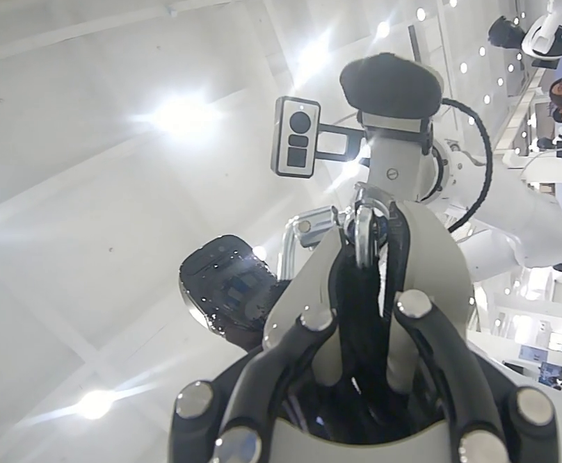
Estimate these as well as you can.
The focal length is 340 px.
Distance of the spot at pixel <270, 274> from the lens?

Depth: 75 cm.

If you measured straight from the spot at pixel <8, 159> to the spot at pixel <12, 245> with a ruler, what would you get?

Approximately 67 cm.

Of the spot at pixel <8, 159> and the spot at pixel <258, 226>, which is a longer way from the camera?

The spot at pixel <258, 226> is further.

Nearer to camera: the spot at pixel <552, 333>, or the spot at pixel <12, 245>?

The nearer one is the spot at pixel <12, 245>.

